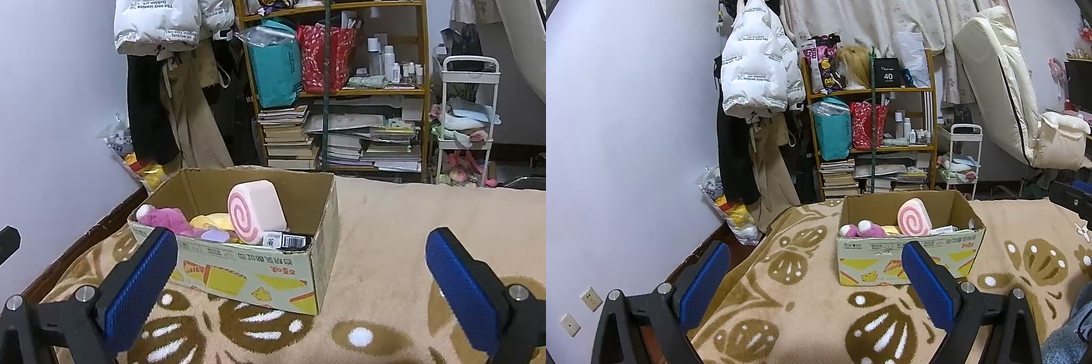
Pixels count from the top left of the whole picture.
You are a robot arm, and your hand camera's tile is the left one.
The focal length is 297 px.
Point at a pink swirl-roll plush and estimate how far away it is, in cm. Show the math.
Position in the image: (256, 212)
Endpoints: (246, 182), (263, 236)
Size in pixels = sqrt((263 - 246)^2 + (236 - 182)^2) = 57 px
Actual size: about 7.0 cm
Distance from the camera = focal length * actual size / size in pixels = 297 * 7.0 / 57 = 36.5 cm
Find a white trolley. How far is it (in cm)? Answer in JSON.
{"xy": [467, 119], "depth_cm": 88.2}
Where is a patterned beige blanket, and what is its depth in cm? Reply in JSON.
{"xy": [380, 330], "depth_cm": 27.5}
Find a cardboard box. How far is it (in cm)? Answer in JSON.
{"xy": [250, 272], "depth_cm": 28.7}
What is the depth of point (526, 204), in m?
0.404
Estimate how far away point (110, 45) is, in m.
1.061
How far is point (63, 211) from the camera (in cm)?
90.2
